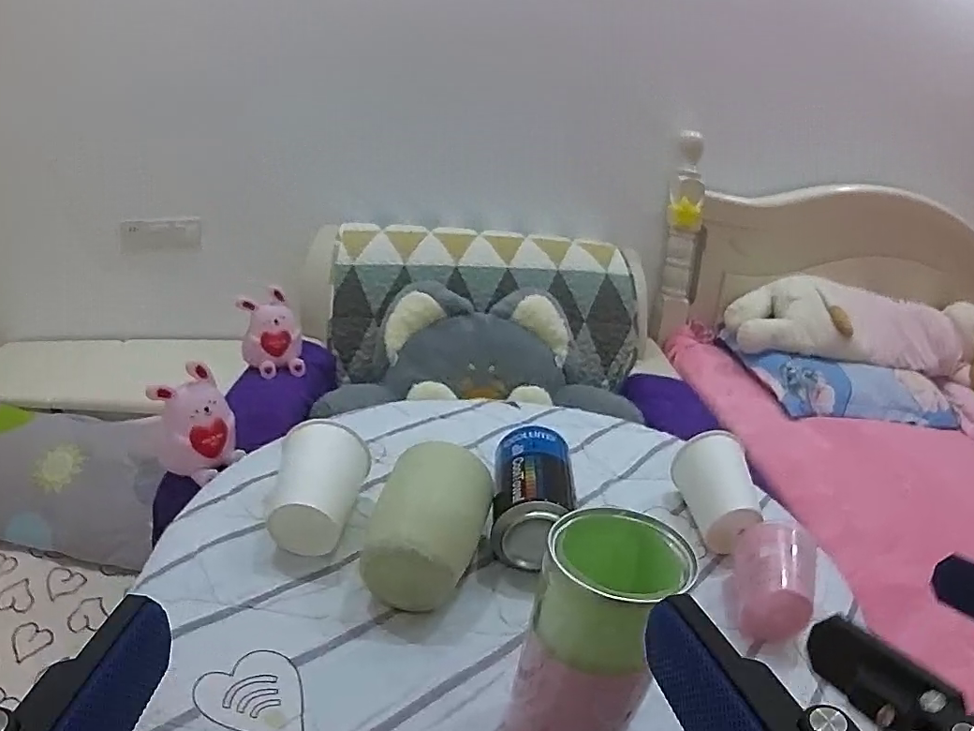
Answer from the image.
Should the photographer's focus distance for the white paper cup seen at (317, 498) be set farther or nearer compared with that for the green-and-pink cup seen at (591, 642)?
Farther

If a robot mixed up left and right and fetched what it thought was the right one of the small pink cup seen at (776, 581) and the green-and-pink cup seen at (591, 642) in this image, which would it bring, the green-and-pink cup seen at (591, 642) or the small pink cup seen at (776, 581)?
The green-and-pink cup

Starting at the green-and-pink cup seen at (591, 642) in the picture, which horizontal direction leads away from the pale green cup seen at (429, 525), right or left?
Right

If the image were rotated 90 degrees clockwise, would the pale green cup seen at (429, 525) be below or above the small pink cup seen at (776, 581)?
Above

